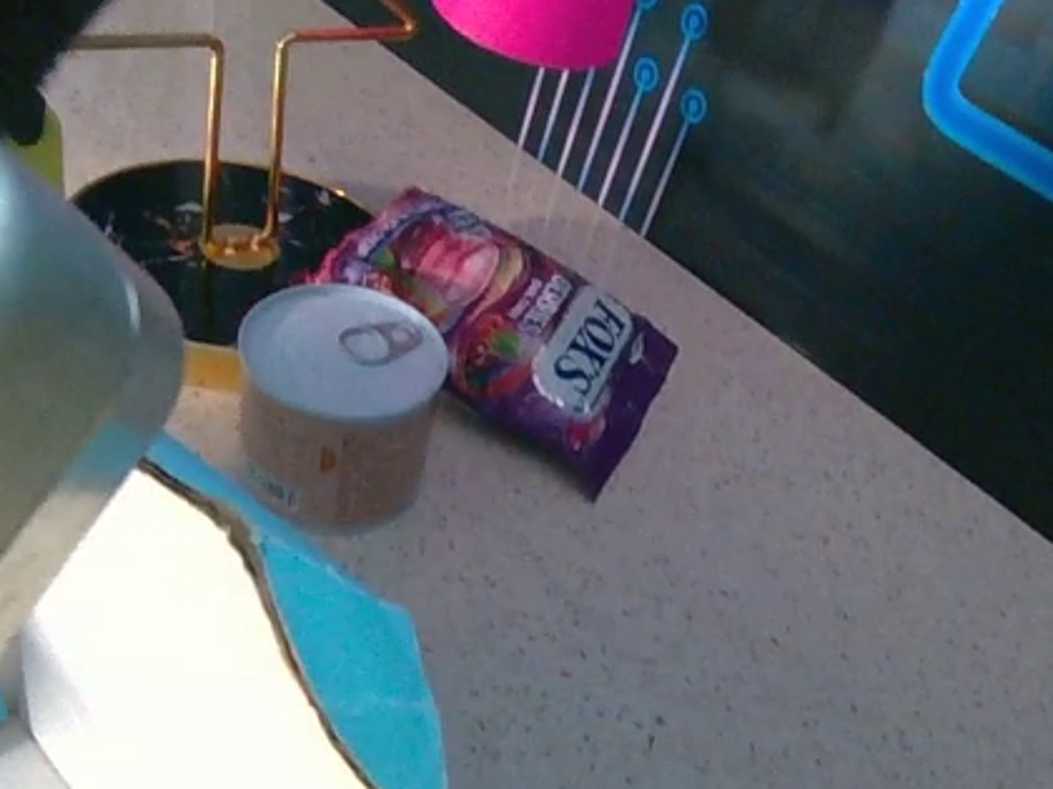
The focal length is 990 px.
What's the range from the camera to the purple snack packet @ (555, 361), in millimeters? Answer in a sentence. The range from the camera to the purple snack packet @ (555, 361) is 434mm.
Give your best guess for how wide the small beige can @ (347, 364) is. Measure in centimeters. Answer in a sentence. The real width of the small beige can @ (347, 364) is roughly 6.7cm.
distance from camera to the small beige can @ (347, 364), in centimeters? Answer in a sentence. The estimated depth of the small beige can @ (347, 364) from the camera is 35.6cm.
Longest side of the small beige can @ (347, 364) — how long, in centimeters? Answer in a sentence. The estimate for the length of the small beige can @ (347, 364) is 9.4cm.
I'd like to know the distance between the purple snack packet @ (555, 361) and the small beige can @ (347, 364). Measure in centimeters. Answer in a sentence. Taking depth into account, the purple snack packet @ (555, 361) and the small beige can @ (347, 364) are 10.7cm apart.
